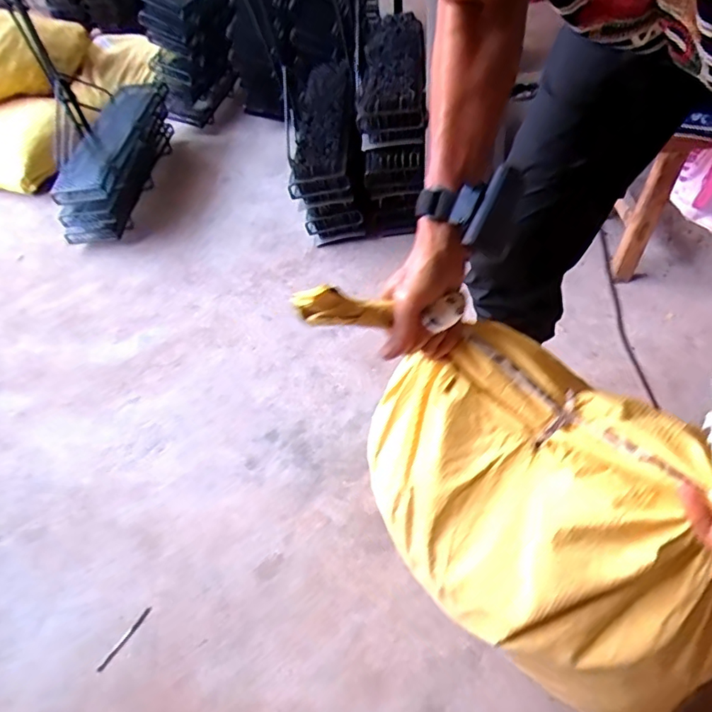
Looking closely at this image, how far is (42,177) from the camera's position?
1344 millimetres

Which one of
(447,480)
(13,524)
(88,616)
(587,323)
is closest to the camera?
(447,480)

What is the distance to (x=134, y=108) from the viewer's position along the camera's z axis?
139.7 centimetres

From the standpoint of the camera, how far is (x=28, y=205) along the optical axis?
129.2 centimetres

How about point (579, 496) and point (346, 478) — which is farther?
point (346, 478)

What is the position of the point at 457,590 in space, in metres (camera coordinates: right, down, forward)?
(0.097, 0.223, 0.494)

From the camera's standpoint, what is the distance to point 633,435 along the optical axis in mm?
388

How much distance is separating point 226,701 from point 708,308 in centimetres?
115.0

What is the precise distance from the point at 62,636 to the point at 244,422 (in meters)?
0.429

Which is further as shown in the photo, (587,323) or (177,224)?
(177,224)

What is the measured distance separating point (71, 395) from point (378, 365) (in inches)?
24.26

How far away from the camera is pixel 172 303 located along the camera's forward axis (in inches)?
46.40

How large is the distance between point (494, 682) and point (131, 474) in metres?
0.670

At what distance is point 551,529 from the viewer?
0.405m

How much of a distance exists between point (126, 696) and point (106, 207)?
97.6 cm

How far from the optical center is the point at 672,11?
24.8cm

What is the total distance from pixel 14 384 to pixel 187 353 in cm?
34.2

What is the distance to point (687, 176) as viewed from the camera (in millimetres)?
1068

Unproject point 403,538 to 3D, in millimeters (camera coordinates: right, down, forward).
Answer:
(50, 193, 548)

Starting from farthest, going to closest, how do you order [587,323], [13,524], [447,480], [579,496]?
[587,323], [13,524], [447,480], [579,496]

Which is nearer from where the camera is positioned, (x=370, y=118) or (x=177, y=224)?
(x=370, y=118)

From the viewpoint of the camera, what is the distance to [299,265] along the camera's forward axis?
1.264 meters

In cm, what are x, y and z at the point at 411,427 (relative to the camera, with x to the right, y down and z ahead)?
(5.5, 7.1, 51.1)
